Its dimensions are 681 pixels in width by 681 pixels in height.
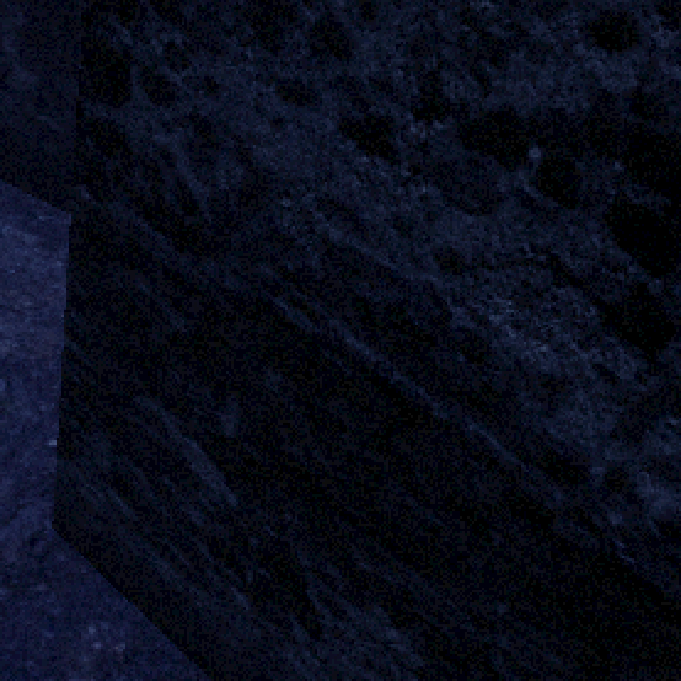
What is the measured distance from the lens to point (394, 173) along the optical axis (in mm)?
2156

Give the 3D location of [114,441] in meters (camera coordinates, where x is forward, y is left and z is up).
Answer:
(3.70, 1.02, -0.48)

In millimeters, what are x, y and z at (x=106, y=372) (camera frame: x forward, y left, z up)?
(3514, 999, -150)

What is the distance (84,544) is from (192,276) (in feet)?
7.04

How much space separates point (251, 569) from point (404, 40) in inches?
89.1

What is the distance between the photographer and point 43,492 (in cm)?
467

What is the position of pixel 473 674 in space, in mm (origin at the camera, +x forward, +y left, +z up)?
(2712, -480, -1197)

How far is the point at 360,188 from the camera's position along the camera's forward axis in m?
2.25

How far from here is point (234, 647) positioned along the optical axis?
12.3 feet

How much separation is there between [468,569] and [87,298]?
6.37ft

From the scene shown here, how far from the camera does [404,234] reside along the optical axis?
7.24ft

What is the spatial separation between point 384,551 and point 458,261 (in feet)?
3.82

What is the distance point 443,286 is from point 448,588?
42.9 inches

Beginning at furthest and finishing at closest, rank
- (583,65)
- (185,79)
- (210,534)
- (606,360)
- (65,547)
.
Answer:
(65,547), (210,534), (185,79), (606,360), (583,65)

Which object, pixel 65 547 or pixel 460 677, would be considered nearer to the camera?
pixel 460 677

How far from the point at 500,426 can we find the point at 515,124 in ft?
2.74

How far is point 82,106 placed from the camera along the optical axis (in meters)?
2.95

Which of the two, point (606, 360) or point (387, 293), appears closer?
point (606, 360)

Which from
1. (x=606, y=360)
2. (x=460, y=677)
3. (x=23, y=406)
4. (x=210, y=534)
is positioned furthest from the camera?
(x=23, y=406)

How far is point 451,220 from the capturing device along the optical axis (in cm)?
209

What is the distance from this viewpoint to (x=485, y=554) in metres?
2.44

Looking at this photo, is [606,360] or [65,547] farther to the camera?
[65,547]

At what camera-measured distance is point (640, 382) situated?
1886mm
